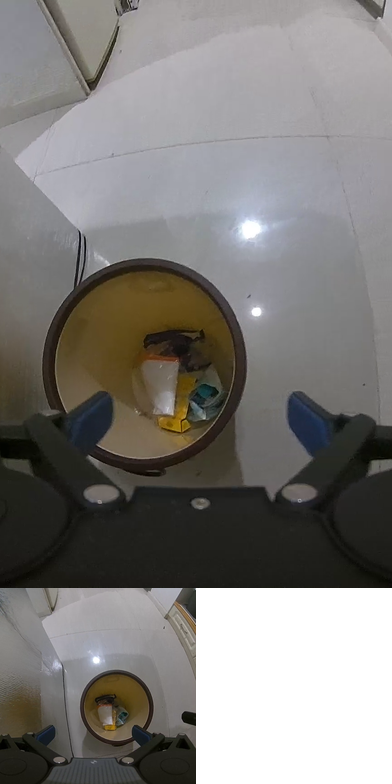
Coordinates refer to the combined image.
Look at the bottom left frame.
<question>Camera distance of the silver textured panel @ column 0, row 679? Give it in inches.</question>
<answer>About 4.6 inches.</answer>
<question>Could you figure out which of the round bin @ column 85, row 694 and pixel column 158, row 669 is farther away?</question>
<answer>Pixel column 158, row 669.</answer>
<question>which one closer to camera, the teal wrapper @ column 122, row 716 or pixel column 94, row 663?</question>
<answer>The teal wrapper @ column 122, row 716.</answer>
